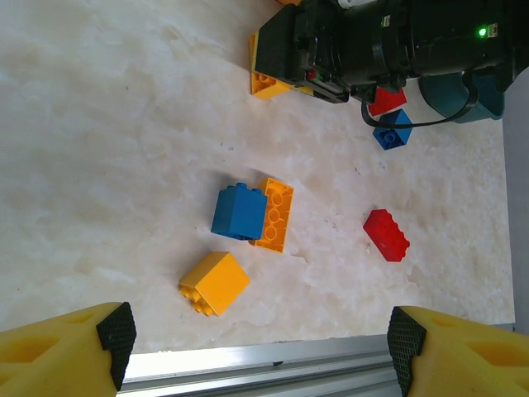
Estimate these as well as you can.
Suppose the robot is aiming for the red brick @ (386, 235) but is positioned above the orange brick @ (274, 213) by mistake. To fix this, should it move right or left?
right
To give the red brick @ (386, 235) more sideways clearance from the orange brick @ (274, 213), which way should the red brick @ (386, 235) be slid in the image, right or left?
right
